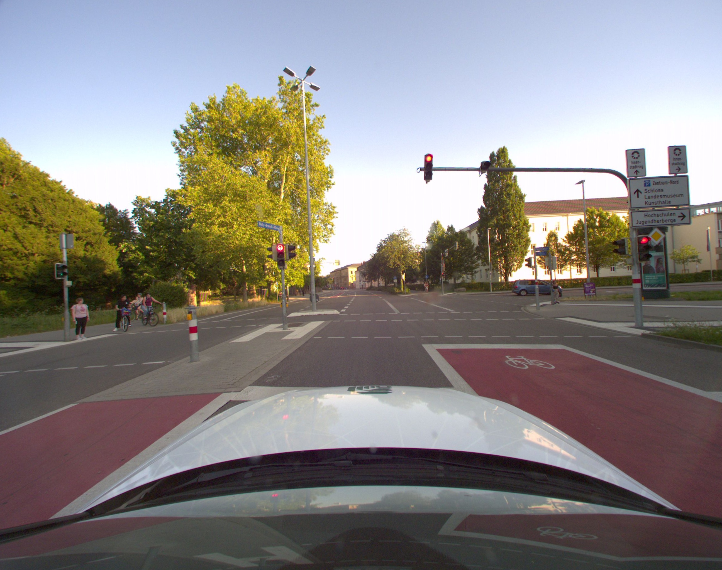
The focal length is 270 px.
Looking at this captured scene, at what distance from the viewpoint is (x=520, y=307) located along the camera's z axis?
1706cm

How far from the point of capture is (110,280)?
99.8ft

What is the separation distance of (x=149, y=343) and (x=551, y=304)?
21.7 m

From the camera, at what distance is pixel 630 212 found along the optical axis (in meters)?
8.83

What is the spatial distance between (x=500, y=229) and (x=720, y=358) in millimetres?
36764

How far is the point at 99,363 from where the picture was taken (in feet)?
21.5

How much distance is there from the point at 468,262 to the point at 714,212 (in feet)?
136

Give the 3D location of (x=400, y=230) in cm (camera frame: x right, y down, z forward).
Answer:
(566, -857, 4381)

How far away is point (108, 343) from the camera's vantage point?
32.2 ft

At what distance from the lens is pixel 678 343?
6.83 m

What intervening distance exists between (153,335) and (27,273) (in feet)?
78.7

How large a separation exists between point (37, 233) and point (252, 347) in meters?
32.1

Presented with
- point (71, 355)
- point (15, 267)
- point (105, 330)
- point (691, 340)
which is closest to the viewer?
point (691, 340)

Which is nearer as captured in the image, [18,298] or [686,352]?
[686,352]

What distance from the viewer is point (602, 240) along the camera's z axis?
129ft

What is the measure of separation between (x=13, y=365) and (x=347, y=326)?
924 cm

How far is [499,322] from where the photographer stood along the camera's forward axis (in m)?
10.9

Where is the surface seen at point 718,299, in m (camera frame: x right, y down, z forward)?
(19.52, 0.87, 14.96)

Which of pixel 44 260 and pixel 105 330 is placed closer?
pixel 105 330

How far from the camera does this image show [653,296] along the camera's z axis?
16.8 metres

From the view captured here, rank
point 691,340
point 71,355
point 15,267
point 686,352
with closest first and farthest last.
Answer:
point 686,352
point 691,340
point 71,355
point 15,267

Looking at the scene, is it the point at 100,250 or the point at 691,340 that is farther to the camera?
the point at 100,250

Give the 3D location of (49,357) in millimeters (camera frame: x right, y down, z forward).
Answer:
(-9312, 2148, 7947)
